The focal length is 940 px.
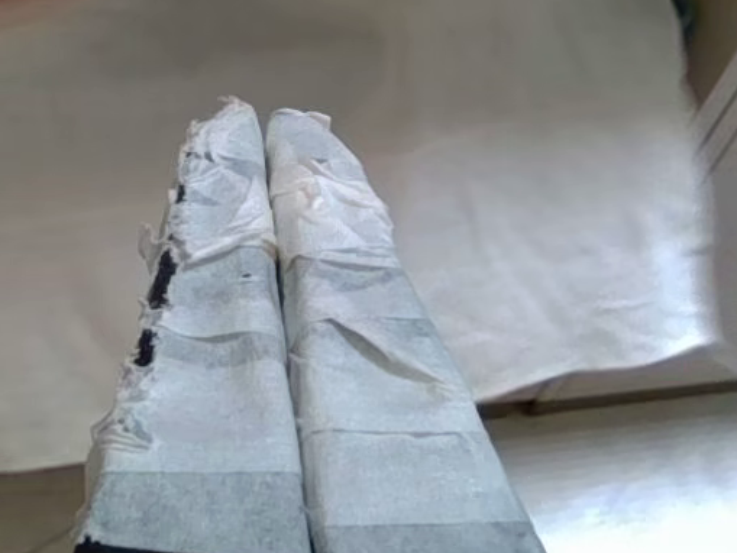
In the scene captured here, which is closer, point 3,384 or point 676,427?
point 3,384

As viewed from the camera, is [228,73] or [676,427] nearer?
[228,73]

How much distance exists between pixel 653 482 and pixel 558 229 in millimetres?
423

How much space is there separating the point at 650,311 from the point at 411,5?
0.753ft

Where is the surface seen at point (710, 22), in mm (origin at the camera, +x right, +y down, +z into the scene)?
(180, -138, 538)

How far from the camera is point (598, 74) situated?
52.0 cm

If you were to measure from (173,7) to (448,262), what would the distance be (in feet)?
0.653

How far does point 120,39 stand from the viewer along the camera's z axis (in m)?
0.454

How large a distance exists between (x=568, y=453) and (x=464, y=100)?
0.478 m

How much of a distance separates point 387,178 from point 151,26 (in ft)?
0.473

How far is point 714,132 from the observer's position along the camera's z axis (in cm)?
57.9

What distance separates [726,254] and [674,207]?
167mm

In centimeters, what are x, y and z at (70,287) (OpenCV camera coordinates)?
(-14.7, 0.6, 44.7)

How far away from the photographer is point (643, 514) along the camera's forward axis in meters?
0.865

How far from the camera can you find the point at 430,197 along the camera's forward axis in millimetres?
503

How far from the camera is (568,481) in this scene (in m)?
0.872

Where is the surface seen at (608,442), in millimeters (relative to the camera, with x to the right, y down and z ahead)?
(206, 145, 901)

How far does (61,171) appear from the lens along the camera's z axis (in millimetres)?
437

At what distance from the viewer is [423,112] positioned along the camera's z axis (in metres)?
0.491

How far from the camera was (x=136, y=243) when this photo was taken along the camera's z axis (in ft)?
1.484
